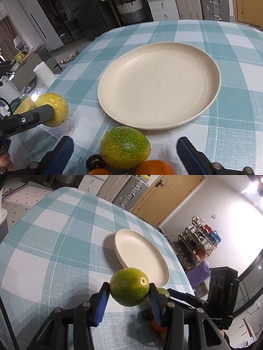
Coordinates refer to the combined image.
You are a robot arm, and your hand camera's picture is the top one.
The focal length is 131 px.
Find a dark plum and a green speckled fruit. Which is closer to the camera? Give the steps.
Dark plum: at (93, 162), depth ≈ 14.1 cm
Green speckled fruit: at (125, 148), depth ≈ 11.6 cm
Comparison: 11.6 < 14.1
Closer to the camera: green speckled fruit
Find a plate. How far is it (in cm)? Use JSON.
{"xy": [159, 85], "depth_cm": 20.6}
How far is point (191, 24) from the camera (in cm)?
33.4
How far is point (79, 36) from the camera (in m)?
2.25
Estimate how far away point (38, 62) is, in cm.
100.7
